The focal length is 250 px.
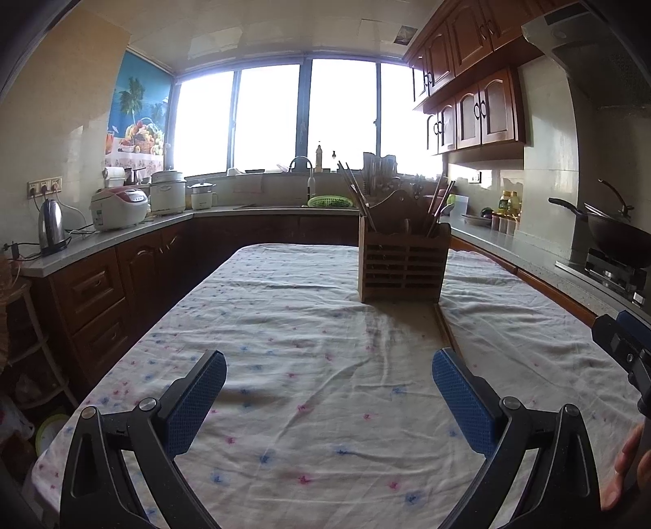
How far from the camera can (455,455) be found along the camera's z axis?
140 mm

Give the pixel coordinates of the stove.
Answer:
(608,269)

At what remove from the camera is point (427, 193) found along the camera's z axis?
73.06 inches

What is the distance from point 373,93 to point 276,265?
2069 mm

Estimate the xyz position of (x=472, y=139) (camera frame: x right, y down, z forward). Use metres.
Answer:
(0.819, -0.797, 1.106)

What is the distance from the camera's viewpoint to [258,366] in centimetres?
24.6

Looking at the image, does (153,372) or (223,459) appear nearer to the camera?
(223,459)

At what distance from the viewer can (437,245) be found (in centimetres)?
37.5

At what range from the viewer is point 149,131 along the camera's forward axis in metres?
1.459

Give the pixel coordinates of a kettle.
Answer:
(51, 228)

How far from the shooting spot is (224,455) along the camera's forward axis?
0.142m

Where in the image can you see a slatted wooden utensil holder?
[404,267]

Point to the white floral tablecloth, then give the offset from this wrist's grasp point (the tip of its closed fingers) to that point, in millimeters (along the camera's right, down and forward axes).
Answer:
(305,366), offset (-25, 58, 120)

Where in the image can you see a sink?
(275, 207)

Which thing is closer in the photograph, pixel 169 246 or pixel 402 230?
pixel 402 230

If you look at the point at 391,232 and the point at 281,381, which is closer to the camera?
the point at 281,381

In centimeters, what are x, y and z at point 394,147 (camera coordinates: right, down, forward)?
(56.6, -115.2, 194.0)

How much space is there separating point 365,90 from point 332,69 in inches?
14.75

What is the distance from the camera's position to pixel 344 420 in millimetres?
186

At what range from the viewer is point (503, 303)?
0.397 meters

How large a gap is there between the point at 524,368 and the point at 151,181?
189.9cm

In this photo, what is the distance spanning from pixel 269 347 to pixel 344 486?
0.603 feet
